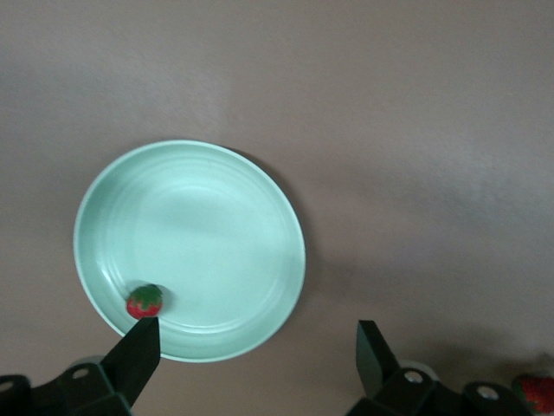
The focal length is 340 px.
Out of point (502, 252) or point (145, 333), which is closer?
point (145, 333)

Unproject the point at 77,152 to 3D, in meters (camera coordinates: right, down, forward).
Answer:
(-0.180, -0.052, 0.297)

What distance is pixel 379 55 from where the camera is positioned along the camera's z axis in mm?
270

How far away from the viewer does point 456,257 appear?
30.5 cm

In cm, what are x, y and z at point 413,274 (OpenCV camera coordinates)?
(12.4, 5.8, 31.0)

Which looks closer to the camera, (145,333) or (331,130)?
(145,333)

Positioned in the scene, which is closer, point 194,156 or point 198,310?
point 194,156

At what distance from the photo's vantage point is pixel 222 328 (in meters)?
0.317

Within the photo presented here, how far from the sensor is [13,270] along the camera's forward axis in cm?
32.4

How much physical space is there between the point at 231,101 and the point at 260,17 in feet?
0.229

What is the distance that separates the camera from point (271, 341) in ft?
1.082

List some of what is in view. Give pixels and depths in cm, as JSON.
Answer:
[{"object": "mint-green plate", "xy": [259, 217], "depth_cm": 29.5}]

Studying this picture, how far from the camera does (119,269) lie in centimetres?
30.9

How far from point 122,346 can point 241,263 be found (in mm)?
185

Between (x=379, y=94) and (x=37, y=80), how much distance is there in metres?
0.290

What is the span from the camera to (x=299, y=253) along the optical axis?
0.929 ft

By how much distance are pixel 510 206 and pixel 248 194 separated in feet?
0.757

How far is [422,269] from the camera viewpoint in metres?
0.308
